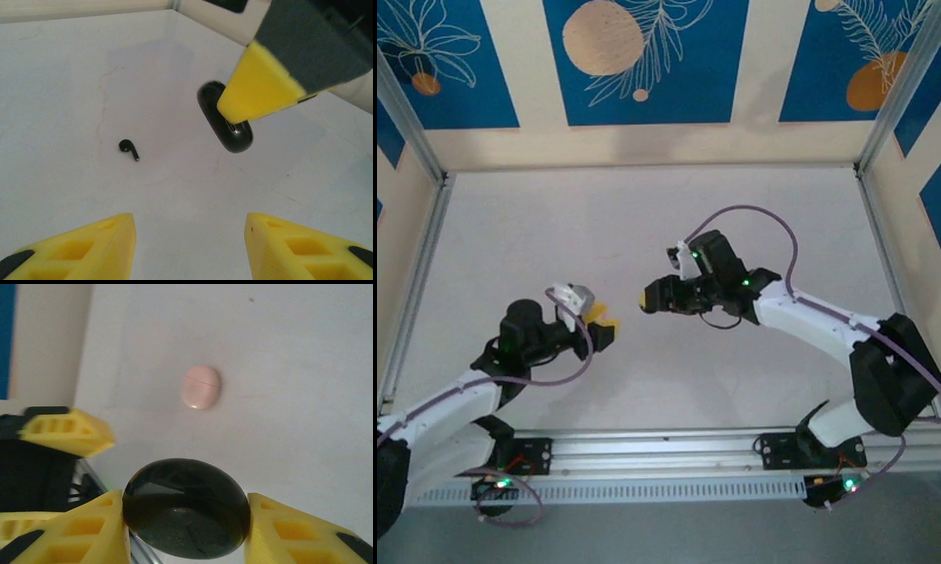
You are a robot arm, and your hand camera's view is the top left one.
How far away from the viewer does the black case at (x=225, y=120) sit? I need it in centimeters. Approx. 12.7 cm.
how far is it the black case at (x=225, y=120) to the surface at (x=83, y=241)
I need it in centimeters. Approx. 8.9 cm.
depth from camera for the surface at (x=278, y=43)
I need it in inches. Approx. 4.0 in.
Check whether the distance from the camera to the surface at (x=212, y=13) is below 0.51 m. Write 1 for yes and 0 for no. 0
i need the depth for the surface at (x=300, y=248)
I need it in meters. Approx. 0.067 m.
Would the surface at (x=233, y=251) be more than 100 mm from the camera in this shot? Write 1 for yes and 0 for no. 1
